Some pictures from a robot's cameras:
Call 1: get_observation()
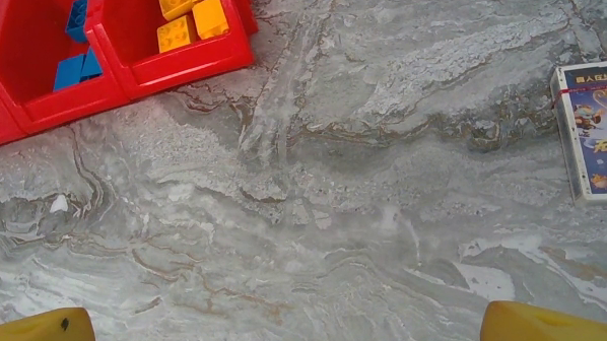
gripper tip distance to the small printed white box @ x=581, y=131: 9.0 inches
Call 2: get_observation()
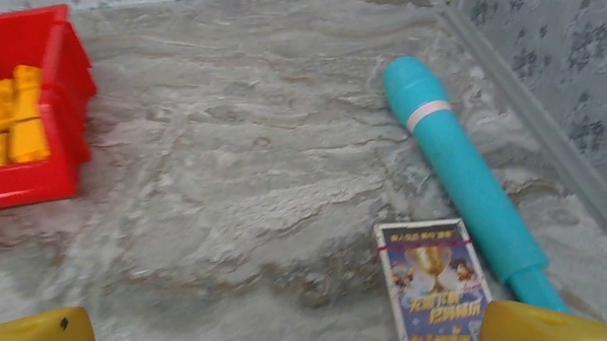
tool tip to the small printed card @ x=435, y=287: 6.9 inches
